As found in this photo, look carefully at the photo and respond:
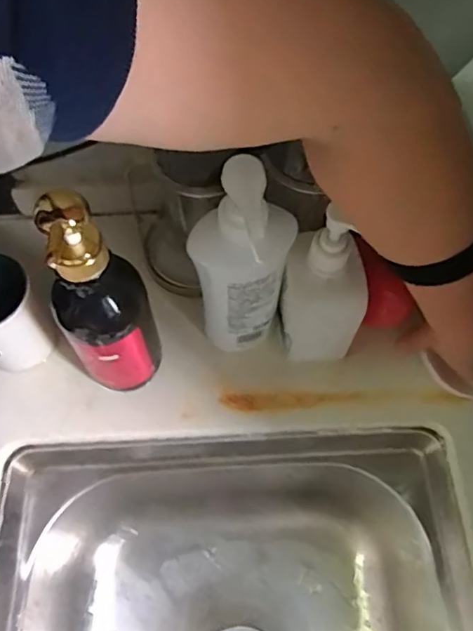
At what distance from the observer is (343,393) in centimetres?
52.6

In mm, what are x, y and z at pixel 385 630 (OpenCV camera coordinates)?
(157, 325, 624)

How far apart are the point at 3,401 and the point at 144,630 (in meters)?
0.31

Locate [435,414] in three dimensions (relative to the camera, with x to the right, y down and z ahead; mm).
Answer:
(186, 87, 528)

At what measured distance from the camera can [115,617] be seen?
0.64 metres

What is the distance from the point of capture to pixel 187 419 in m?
0.52

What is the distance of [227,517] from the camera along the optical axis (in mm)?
668

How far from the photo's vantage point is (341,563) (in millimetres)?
658

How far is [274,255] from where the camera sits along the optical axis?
1.365ft

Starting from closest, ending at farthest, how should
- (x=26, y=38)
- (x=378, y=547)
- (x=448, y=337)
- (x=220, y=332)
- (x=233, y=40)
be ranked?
(x=26, y=38) < (x=233, y=40) < (x=448, y=337) < (x=220, y=332) < (x=378, y=547)

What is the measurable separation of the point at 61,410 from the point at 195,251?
22.1 cm

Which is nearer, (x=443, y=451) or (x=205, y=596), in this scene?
(x=443, y=451)

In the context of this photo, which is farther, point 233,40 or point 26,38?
point 233,40

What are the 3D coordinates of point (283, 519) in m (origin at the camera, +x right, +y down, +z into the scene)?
(0.054, 0.228, 0.668)

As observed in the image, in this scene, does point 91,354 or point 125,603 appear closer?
point 91,354

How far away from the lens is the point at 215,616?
0.65 metres

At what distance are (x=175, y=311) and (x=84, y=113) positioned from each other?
1.235 ft

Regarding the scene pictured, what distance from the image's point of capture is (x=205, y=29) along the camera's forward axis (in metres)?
0.18

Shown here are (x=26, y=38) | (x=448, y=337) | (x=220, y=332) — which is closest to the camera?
(x=26, y=38)

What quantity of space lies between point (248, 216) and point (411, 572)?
1.335 feet

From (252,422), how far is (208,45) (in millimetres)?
383

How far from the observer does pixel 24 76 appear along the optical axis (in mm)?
156

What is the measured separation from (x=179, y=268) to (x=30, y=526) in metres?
0.27
